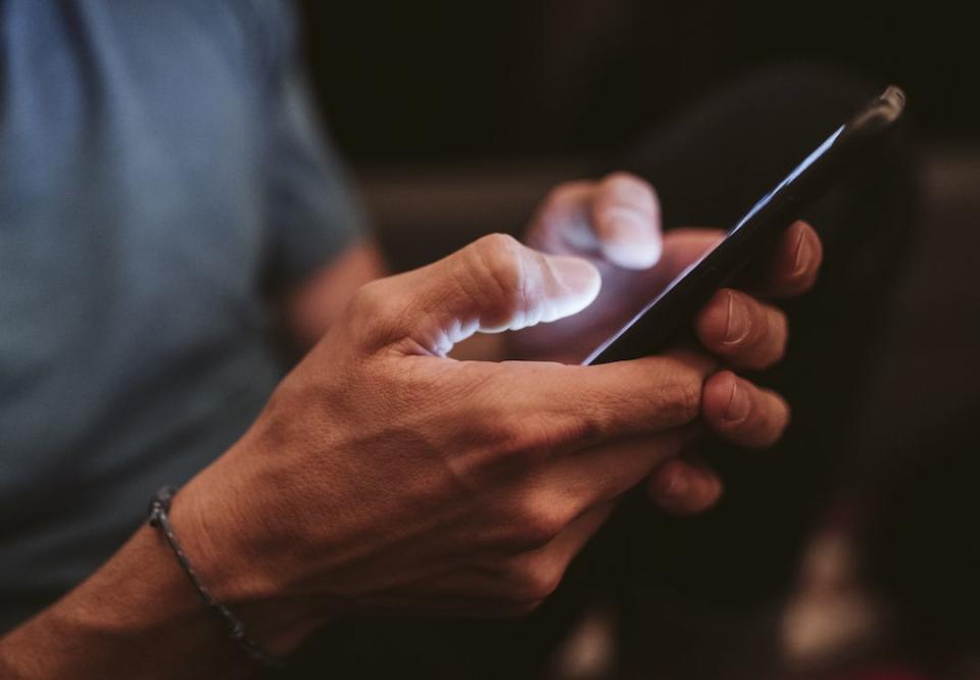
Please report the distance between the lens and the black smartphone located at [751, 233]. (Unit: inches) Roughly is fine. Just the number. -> 11
